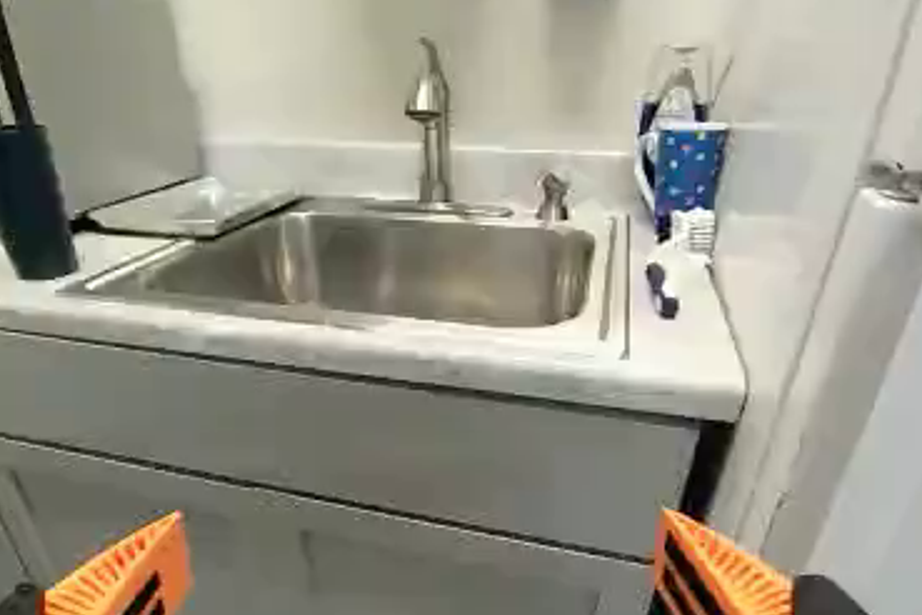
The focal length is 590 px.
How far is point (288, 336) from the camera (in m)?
0.568
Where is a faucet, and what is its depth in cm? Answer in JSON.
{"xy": [431, 93], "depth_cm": 86.0}
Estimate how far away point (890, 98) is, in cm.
28.4
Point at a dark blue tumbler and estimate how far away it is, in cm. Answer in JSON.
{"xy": [13, 171], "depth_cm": 62.7}
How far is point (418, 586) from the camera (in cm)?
66.6
